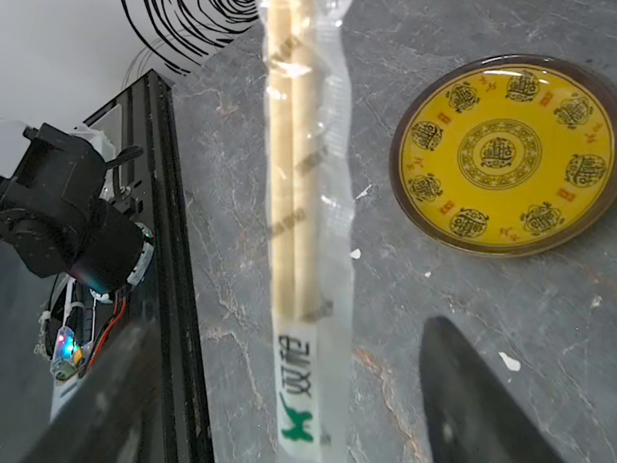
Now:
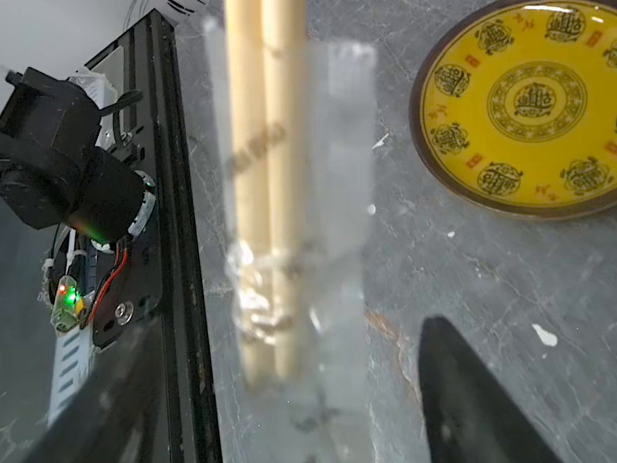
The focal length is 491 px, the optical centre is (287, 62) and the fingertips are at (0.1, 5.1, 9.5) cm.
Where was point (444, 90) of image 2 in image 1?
[420, 144]
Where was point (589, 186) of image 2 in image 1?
[544, 227]
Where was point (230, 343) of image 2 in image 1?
[226, 385]
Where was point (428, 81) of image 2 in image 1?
[405, 136]
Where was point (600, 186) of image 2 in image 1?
[553, 227]
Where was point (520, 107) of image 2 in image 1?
[486, 159]
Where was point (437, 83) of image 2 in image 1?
[414, 137]
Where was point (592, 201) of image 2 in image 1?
[546, 239]
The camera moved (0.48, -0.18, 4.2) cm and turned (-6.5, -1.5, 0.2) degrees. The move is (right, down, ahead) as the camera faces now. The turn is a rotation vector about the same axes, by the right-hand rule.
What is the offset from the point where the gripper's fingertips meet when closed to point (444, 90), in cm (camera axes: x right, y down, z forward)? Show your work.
Match in image 1: (420, 144)
Lens distortion: small, but non-square pixels can throw off triangulation
Estimated depth ≈ 33.6 cm
Right of the camera = (x − centre x) × depth / focal length = (444 − 287) × 33.6 / 491 = 10.7 cm
Down from the camera = (y − centre y) × depth / focal length = (90 − 62) × 33.6 / 491 = 1.9 cm
Offset = (right, down, depth) − fingertips = (10.7, 1.9, 33.6) − (0.1, 5.1, 9.5) = (10.6, -3.2, 24.1) cm
Would the fingertips close on that exact spot? no
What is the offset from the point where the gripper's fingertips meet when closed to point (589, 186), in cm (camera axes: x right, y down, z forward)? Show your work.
Match in image 1: (544, 227)
Lens distortion: small
Corrected for the turn = (544, 227) rotated by (6.5, 1.5, -0.2) degrees = (553, 168)
Disparity in x = 553 − 589 = -36 px
Pixels from centre = 553 − 287 = 266 px
Depth = (focal length × move right − pixels from centre × move ahead) / disparity = (491 × 0.48 − 266 × 4.2) / (-36) = (235.68 − 1117.2) / (-36) = -881.52 / (-36) = 24.5 cm
Right of the camera ≈ 15.1 cm
Down from the camera ≈ 5.8 cm
Offset = (right, down, depth) − fingertips = (15.1, 5.8, 24.5) − (0.1, 5.1, 9.5) = (15.0, 0.7, 15.0) cm
Would the fingertips close on that exact spot? no
